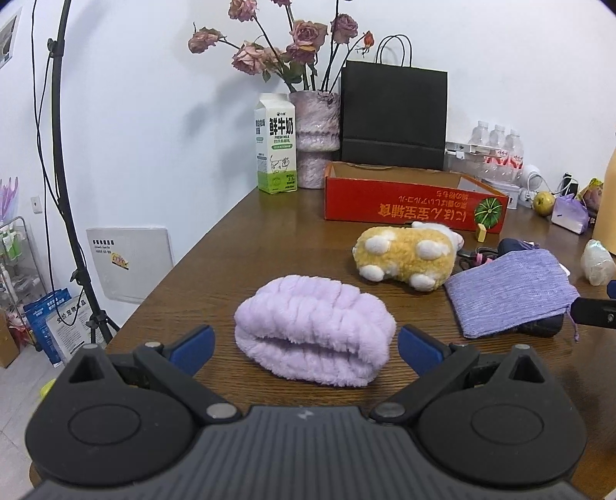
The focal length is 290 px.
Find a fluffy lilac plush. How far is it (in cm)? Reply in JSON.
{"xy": [319, 330], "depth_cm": 15.3}
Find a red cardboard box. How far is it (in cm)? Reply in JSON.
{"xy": [360, 193], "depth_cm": 43.8}
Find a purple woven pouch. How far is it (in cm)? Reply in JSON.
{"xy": [518, 289], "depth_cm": 21.3}
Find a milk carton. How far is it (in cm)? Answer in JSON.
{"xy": [274, 113], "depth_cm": 56.7}
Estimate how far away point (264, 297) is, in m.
0.174
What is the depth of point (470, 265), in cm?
30.5
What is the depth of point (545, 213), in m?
0.574
